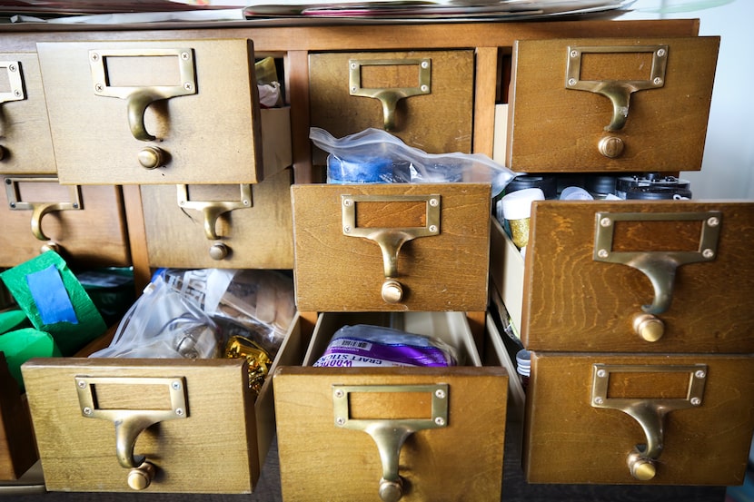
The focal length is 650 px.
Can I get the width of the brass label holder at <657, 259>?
about 3.0 inches

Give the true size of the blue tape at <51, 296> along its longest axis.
about 1.9 inches

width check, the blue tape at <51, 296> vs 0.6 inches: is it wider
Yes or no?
yes

